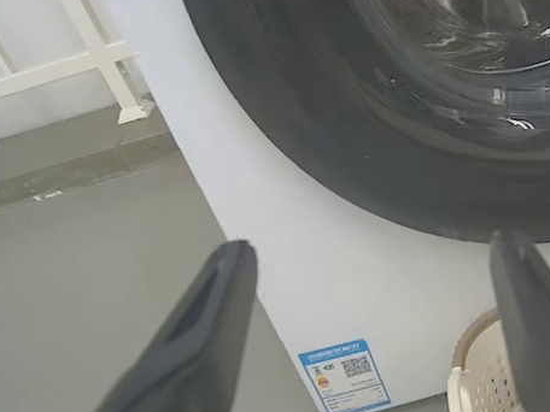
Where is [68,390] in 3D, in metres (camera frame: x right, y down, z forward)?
(-0.253, 0.229, 0.830)

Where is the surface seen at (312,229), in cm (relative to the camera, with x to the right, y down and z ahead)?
(3.0, 1.9, 47.6)

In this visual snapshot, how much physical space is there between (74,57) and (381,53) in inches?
34.04

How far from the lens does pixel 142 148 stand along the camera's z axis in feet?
3.875

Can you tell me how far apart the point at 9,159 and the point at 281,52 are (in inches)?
39.65

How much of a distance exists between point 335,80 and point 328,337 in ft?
0.838

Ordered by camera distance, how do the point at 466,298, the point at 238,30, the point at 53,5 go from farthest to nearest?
the point at 53,5 > the point at 466,298 > the point at 238,30

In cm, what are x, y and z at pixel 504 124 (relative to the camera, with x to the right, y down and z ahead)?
(16.4, -5.7, 40.9)

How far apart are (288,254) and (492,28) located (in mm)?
237

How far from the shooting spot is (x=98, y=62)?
1.134 m

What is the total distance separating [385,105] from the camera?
0.395 m

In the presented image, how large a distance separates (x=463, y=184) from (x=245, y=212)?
0.165 m

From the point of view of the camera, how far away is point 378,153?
0.404 meters

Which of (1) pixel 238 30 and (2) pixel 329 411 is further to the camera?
(2) pixel 329 411

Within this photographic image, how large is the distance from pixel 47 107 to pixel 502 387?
103.4 centimetres

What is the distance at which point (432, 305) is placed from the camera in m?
0.521

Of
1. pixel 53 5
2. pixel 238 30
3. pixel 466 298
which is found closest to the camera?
pixel 238 30

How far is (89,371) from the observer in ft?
2.772

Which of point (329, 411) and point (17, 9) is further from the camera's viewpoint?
point (17, 9)

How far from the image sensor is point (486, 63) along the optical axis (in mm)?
419

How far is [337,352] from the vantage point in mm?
556

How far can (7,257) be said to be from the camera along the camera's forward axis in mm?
1149

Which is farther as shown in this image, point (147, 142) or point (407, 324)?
point (147, 142)
